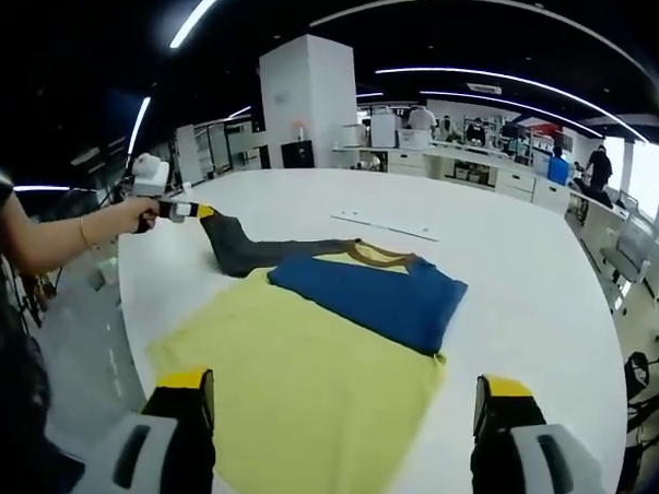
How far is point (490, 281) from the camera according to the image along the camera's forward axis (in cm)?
33.0

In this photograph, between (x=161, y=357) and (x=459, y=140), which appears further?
(x=459, y=140)

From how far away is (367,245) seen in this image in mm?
465

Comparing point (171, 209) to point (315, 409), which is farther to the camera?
point (171, 209)

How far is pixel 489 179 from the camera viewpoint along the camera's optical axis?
3779mm

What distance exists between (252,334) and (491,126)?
6.532 meters

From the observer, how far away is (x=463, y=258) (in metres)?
0.398

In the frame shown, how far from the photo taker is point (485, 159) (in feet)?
6.835

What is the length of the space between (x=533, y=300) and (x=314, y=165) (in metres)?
2.846

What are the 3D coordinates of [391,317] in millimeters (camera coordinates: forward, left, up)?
(288, -82, -93)

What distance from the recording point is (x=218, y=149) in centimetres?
574.7

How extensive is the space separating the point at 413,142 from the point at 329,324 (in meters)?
2.383

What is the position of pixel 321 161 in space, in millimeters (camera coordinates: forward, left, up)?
(2861, 106, 1119)

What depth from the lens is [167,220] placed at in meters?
0.913

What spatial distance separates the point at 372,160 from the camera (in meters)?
3.048

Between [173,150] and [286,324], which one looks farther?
[173,150]

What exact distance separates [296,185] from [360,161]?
2.395 meters

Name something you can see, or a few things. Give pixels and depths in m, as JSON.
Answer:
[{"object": "dark grey sleeve", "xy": [242, 250], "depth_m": 0.477}, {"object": "bench", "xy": [526, 283], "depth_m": 0.307}, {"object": "blue panel", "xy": [373, 293], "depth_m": 0.334}]
